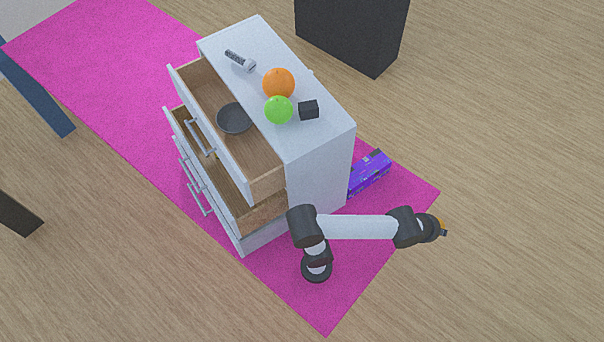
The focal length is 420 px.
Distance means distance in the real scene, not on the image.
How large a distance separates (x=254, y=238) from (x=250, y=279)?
97.3 cm

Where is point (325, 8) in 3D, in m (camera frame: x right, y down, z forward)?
(0.149, -1.028, 2.664)

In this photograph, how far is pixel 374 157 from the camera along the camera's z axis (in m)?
1.423

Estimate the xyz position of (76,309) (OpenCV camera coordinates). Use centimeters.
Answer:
(-114.2, 70.5, 209.1)

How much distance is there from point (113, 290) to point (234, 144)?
55.71 inches

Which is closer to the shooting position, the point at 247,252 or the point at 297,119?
the point at 297,119

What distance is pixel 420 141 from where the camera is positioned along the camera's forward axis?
2.563 meters

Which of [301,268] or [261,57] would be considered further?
[301,268]

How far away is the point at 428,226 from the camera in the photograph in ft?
3.639

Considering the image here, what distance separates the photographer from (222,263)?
219.8 cm

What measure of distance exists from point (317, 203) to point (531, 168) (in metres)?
1.752

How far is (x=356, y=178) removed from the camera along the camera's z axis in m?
1.383

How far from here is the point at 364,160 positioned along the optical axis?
141.9cm

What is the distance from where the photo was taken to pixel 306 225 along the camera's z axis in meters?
0.958

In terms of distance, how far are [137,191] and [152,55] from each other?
943mm

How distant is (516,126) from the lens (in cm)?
260.4

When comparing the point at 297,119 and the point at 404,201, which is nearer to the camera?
the point at 297,119
